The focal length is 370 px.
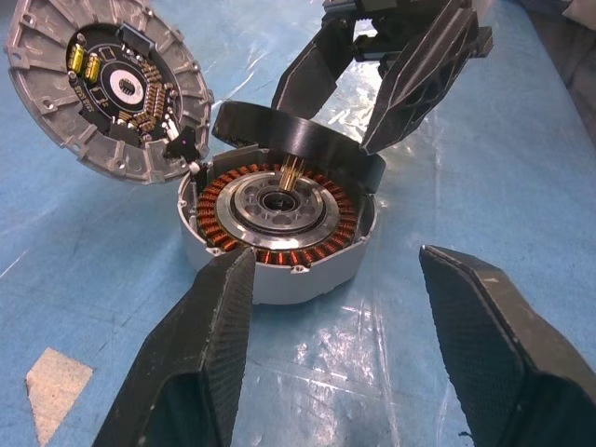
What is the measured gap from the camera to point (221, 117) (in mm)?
158

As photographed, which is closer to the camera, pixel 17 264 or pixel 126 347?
pixel 126 347

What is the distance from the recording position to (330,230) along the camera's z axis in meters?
0.163

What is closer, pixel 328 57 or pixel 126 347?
pixel 126 347

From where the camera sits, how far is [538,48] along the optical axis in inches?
17.22

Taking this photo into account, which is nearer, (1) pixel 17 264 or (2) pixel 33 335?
(2) pixel 33 335

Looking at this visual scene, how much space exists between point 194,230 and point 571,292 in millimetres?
195

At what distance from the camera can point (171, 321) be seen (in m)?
0.070

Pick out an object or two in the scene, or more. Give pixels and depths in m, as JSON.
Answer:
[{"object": "squat round metal motor housing", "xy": [279, 229], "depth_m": 0.159}]

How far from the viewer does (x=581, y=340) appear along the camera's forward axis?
17.1 centimetres

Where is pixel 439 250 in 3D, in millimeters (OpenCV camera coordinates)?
(35, 6, 92)

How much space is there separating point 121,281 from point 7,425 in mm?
63

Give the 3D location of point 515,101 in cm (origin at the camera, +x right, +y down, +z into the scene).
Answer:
(20.2, -11.7, 33.7)

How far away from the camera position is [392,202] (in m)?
0.226

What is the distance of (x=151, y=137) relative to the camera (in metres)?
0.168

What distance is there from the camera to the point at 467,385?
0.076 meters

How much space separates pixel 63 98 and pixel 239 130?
0.068m

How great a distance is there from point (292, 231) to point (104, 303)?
88 mm
